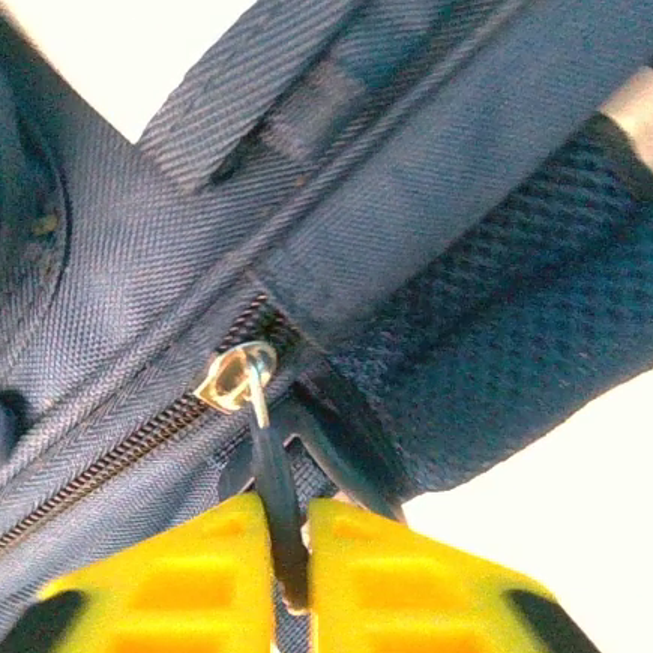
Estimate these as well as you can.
Query: Give the along-axis distance from the fingertip plane to the zip at <260, 324>. [millimetres]
Result: 23 mm.
Query: Gripper-to-zip at <260, 324> alignment offset, please. [millimetres]
Result: 6 mm left and 24 mm up.
